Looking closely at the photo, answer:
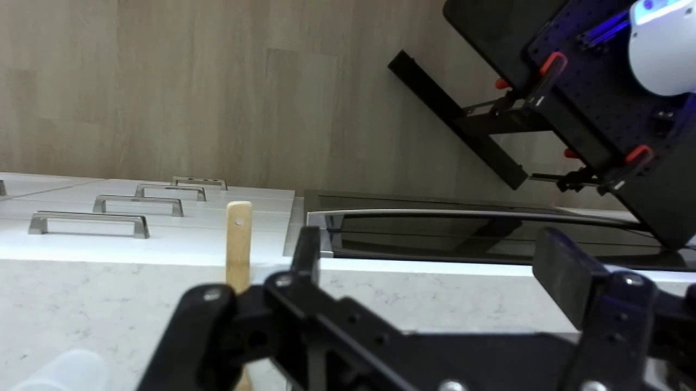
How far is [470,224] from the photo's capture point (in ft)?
2.40

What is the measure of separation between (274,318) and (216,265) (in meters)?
0.34

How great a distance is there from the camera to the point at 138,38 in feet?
4.14

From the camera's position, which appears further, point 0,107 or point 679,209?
point 0,107

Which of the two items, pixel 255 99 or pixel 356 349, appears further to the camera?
pixel 255 99

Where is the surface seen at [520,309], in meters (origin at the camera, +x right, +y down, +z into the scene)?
(0.197, 0.132, 0.466)

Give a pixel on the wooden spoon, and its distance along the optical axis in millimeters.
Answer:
(238,245), 413 millimeters

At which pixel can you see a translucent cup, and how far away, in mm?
(71, 371), 414 mm

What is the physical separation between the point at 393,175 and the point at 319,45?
50.7 centimetres

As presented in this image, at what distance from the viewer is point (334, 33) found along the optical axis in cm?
132.5

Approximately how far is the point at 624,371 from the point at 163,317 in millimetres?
437

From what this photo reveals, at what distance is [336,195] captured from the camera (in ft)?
3.66

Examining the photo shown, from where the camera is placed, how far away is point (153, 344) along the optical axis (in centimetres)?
42.2

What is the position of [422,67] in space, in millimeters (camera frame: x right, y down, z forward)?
(246, -444, 1372)

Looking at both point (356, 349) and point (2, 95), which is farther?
point (2, 95)

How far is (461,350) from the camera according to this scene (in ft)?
0.30

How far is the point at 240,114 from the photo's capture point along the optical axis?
52.33 inches

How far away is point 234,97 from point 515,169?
38.37 inches

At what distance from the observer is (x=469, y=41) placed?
0.63 meters
